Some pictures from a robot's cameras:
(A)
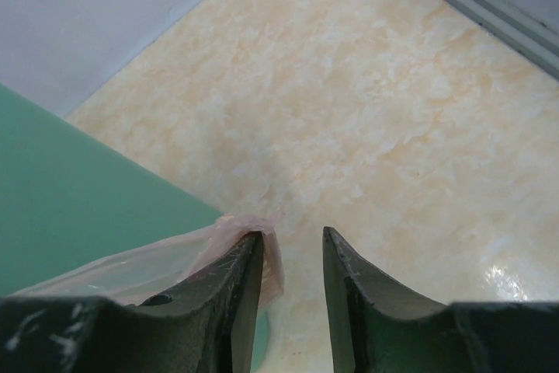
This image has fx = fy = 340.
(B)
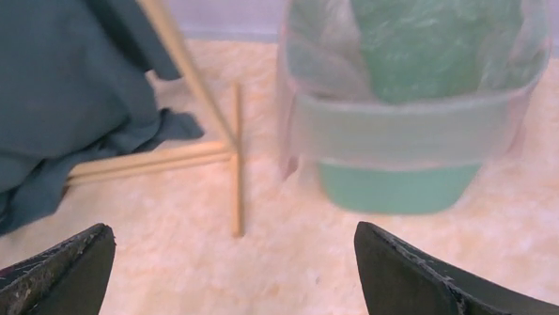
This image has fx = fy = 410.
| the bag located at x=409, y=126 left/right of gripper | Right |
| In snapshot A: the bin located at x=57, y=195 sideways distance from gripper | 120 mm to the left |
